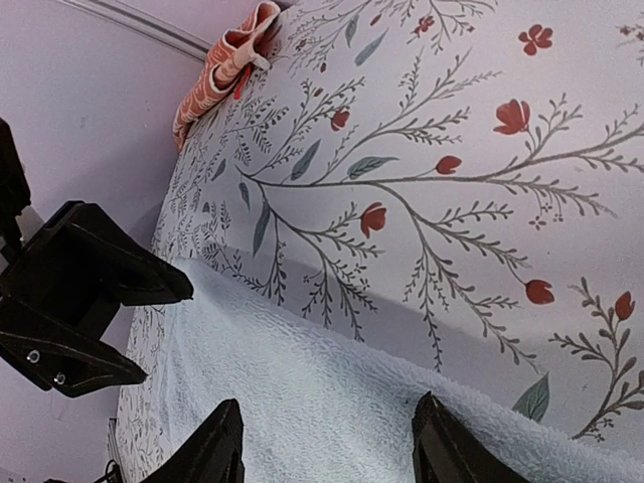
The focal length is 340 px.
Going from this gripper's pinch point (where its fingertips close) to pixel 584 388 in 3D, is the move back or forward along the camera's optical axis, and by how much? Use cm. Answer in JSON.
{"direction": "back", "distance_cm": 2.3}

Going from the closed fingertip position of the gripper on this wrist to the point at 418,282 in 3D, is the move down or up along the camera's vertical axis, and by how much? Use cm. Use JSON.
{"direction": "up", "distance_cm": 3.6}

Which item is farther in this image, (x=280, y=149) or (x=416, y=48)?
(x=280, y=149)

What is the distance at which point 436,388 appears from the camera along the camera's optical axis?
0.335ft

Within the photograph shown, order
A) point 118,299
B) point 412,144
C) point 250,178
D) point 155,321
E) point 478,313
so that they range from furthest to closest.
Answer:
1. point 155,321
2. point 250,178
3. point 118,299
4. point 412,144
5. point 478,313

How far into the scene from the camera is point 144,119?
510 millimetres

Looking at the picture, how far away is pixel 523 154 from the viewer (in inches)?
4.08

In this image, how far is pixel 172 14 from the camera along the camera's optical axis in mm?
436

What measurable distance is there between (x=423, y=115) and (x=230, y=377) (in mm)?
175

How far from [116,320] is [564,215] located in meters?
0.613

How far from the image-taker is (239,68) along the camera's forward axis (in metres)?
0.327

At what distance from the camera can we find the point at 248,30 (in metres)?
0.379

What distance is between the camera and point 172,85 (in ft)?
1.720

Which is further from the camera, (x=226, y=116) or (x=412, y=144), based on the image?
(x=226, y=116)

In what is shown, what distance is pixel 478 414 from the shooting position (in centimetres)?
9.0

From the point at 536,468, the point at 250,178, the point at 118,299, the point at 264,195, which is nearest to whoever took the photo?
the point at 536,468

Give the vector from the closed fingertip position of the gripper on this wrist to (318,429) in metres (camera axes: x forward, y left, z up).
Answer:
(0.037, 0.004, -0.028)

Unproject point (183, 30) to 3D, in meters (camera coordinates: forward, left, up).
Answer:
(0.481, 0.241, 0.358)

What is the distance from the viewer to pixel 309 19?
0.273 meters

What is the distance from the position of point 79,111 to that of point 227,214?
405mm

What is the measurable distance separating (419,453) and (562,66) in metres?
0.142

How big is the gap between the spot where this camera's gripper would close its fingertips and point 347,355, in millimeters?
41

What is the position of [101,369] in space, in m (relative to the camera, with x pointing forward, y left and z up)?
(0.130, 0.104, -0.061)

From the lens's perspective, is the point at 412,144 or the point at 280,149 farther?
the point at 280,149

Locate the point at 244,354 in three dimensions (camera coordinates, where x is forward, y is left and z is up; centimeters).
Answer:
(18.2, 4.5, -6.5)

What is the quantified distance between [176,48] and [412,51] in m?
0.521

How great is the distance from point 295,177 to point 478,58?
127mm
